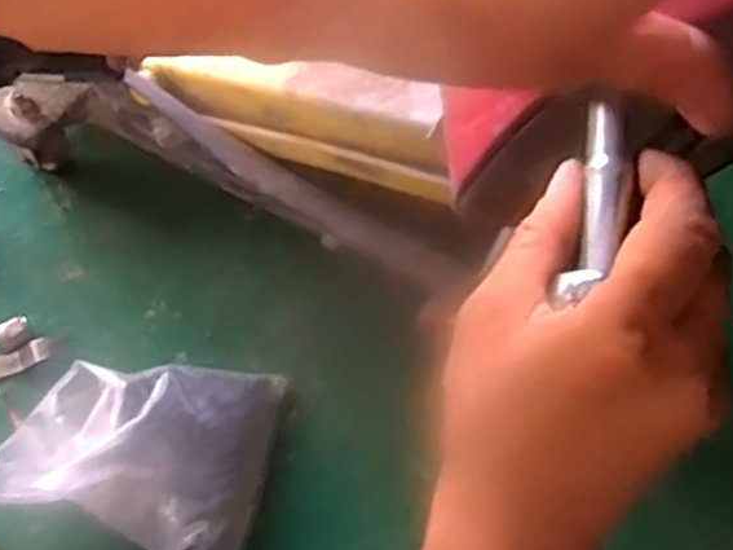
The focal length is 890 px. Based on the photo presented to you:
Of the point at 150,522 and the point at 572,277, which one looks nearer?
the point at 572,277

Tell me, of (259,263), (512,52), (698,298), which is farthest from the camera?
(259,263)

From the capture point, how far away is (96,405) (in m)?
0.701

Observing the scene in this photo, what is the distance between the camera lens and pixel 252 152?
71.6 cm

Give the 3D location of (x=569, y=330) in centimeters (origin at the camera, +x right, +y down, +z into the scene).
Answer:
(6.0, 1.7, 29.3)

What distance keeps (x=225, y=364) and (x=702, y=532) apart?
0.441 meters

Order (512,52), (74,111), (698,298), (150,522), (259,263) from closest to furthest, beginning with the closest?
1. (512,52)
2. (698,298)
3. (150,522)
4. (74,111)
5. (259,263)

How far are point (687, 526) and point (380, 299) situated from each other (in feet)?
1.086

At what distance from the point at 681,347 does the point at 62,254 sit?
2.037 feet

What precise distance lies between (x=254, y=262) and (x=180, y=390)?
0.159 meters

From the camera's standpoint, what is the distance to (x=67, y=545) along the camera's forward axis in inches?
27.42

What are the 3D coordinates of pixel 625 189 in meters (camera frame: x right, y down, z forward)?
(0.084, -0.029, 0.321)

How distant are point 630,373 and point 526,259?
0.194 ft

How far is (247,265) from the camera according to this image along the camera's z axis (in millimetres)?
818

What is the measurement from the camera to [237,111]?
0.721m

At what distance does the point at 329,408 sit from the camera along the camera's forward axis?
785 mm

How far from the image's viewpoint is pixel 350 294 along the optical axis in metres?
0.813

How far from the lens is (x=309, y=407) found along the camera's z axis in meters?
0.786

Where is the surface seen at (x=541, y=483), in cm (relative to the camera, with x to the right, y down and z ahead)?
(5.3, 6.6, 29.9)

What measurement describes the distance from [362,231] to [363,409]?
0.528 feet

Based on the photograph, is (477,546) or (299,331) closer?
(477,546)

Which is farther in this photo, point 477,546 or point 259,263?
point 259,263

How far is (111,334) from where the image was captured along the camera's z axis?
77.1cm
